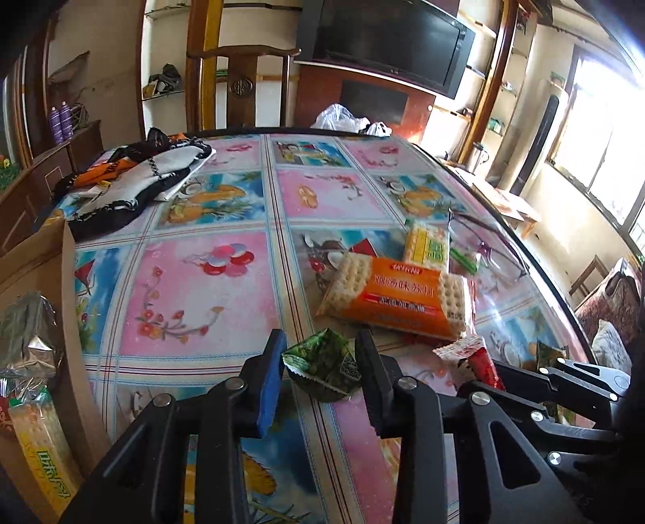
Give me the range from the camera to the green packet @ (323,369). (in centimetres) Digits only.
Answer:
12.3
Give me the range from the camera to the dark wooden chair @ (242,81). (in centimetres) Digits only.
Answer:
73.8
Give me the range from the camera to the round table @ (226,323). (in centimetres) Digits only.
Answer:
16.9
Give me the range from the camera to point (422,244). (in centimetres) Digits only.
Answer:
23.7
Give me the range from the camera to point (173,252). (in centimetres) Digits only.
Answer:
20.5
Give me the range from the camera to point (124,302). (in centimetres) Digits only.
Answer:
16.0
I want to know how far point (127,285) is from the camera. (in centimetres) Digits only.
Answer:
17.2
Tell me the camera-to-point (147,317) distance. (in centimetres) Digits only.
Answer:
15.7
